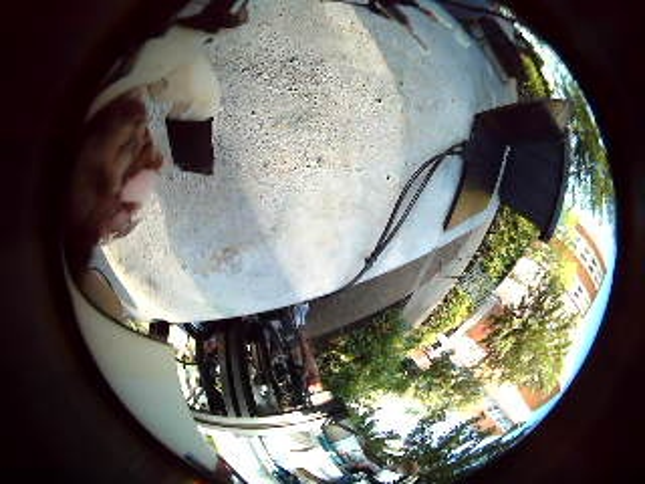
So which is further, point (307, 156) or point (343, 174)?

Point (343, 174).

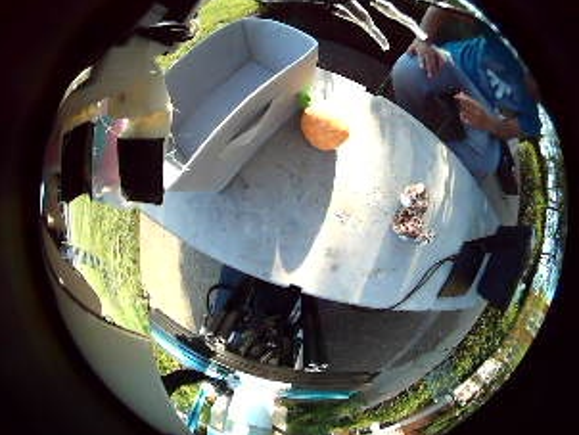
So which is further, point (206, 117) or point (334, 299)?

Point (334, 299).

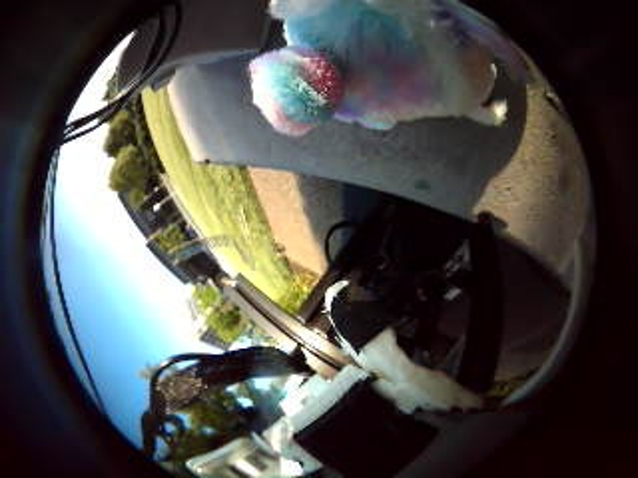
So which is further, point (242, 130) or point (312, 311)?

Point (242, 130).

